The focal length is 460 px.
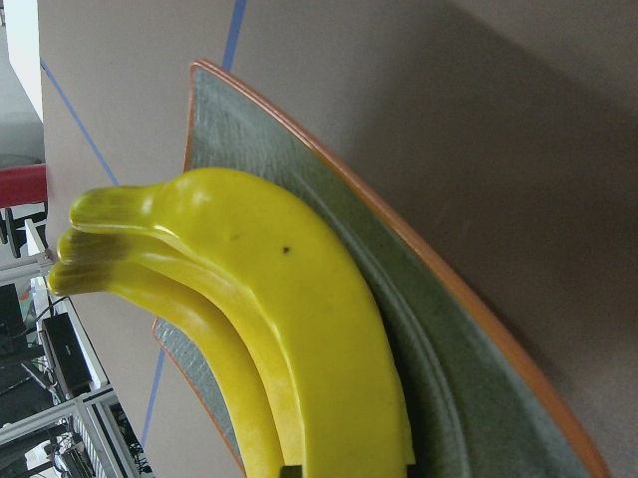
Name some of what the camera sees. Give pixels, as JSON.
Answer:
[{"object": "plate", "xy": [299, 158]}]

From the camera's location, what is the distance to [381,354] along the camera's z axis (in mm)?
116

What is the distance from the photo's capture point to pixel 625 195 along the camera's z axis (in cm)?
14.6

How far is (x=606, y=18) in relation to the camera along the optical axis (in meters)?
0.139

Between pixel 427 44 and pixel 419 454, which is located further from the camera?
pixel 427 44

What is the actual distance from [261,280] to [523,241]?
0.106 meters

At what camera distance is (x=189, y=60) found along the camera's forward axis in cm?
32.5

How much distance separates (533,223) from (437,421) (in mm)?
85

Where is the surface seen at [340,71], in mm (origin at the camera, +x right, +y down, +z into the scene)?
(10, -82, 224)

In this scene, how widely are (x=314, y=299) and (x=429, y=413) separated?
4.6 centimetres

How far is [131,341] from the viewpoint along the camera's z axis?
601 mm

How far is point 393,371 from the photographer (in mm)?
115

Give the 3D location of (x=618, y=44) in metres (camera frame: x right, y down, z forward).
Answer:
(0.090, -0.059, 0.138)

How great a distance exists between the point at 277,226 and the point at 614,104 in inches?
4.37

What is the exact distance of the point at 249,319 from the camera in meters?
0.160

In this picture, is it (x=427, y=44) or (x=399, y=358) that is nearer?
(x=399, y=358)

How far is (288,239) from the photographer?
12.7 cm

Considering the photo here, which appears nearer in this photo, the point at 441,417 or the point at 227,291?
the point at 441,417
